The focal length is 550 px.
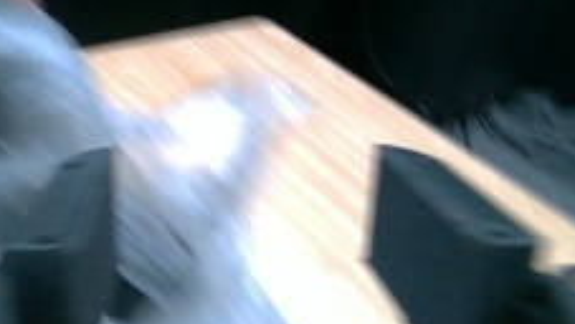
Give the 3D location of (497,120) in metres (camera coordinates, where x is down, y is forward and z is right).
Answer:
(-0.150, 2.096, 0.735)

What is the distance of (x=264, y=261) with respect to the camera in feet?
1.359

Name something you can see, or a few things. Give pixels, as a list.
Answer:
- bag (196, 143)

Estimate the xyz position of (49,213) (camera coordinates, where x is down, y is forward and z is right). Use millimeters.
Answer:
(8, 75, -34)

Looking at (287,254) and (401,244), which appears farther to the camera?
(287,254)

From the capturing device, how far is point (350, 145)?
0.565 meters

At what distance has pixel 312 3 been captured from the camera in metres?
1.599

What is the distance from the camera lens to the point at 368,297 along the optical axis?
0.413 metres

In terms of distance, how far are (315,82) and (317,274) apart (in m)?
0.295

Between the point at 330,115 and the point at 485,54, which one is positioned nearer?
the point at 330,115

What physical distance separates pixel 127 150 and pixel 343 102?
0.497 metres

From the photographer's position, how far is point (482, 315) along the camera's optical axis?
3.13 inches

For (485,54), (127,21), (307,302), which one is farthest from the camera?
(485,54)

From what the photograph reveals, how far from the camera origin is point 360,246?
452 millimetres

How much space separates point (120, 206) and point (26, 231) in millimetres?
64

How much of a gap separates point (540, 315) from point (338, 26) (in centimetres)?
168.6

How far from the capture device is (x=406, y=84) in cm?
179.7

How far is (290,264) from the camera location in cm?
41.9
